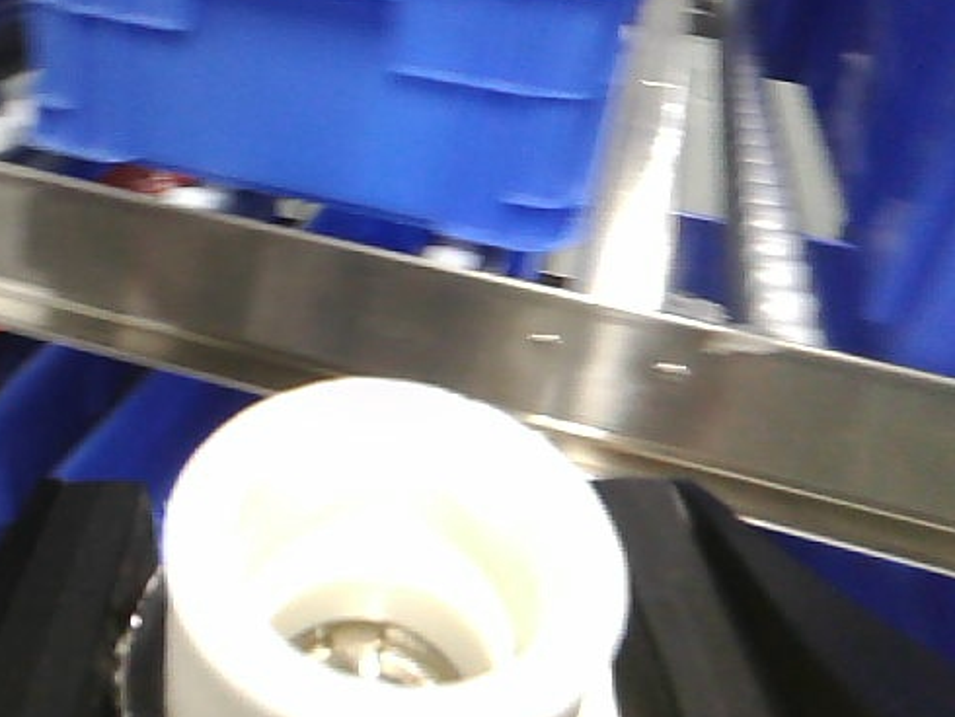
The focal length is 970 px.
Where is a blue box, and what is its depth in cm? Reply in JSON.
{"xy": [379, 30], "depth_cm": 45.5}
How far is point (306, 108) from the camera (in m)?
0.488
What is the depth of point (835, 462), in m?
0.433
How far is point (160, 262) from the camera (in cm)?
48.1
